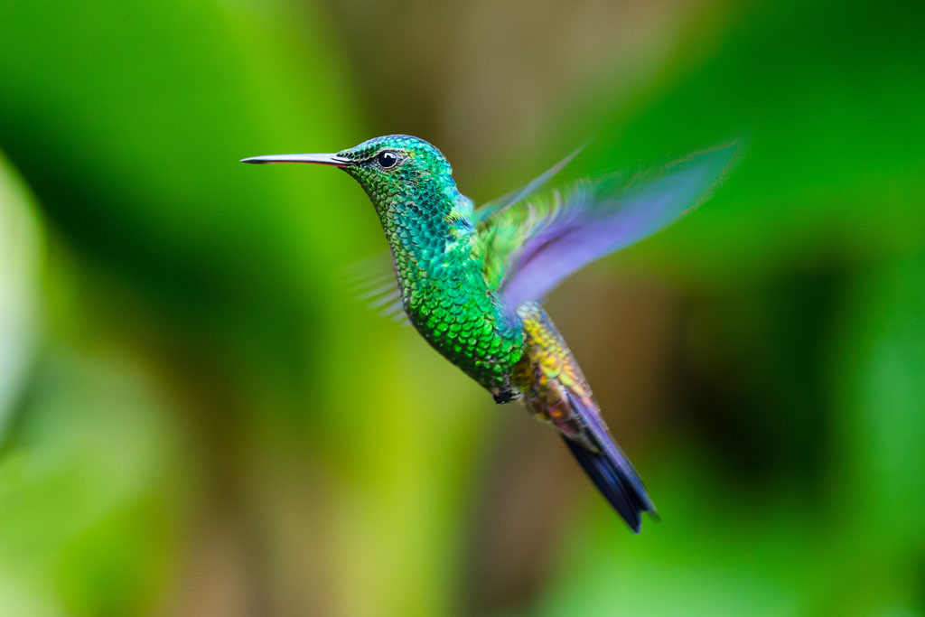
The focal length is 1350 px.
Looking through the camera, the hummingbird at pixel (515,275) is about 22.4 centimeters away.
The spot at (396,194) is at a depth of 21.1 centimeters.
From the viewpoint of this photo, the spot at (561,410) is 24.1 centimeters away.
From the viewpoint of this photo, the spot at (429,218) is 21.6 centimeters away.
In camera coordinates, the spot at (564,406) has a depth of 24.1 centimeters.
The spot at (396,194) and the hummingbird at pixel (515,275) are 2.6 centimeters apart.
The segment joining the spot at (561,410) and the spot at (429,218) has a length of 4.7 centimeters.
